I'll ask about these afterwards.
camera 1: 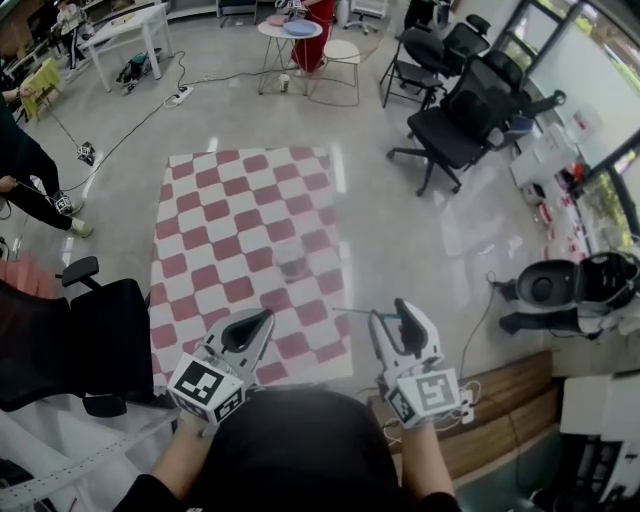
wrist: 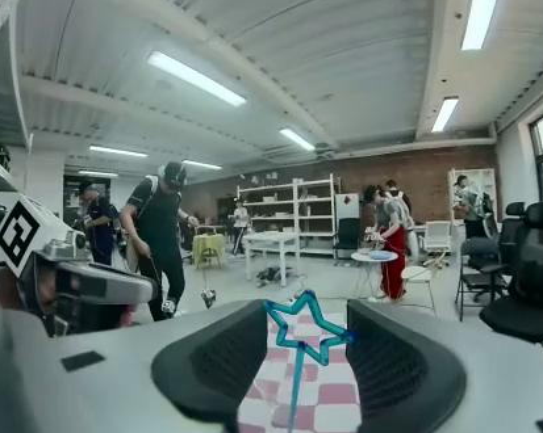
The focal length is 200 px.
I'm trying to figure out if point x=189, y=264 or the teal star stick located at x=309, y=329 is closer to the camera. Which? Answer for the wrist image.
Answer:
teal star stick located at x=309, y=329
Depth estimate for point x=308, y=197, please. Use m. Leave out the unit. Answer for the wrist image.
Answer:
4.98
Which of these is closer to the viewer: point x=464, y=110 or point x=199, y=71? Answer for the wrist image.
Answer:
point x=199, y=71
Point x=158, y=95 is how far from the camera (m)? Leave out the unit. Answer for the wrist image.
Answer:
2.56
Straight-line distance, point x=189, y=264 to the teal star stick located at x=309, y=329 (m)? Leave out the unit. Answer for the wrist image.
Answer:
4.69
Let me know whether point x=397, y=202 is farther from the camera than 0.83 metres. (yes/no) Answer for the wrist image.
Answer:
yes
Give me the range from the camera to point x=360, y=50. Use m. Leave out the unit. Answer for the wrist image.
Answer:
1.61
